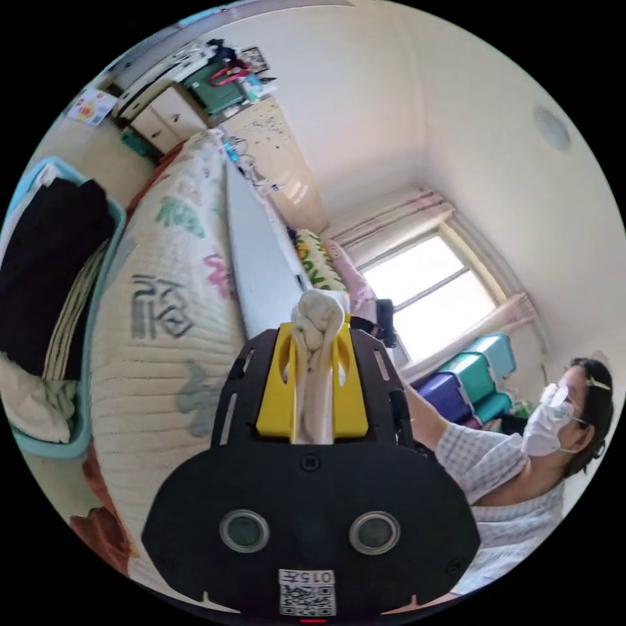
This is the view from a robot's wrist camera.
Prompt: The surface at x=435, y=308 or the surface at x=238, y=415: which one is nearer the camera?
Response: The surface at x=238, y=415.

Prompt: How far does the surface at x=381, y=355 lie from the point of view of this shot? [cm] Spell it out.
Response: Nine centimetres.

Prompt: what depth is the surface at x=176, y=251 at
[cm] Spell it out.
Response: Eighteen centimetres.

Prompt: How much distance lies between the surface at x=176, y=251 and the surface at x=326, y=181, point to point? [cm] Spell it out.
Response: Two hundred forty-nine centimetres.

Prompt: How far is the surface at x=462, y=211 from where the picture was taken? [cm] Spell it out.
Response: One hundred eighty-eight centimetres.

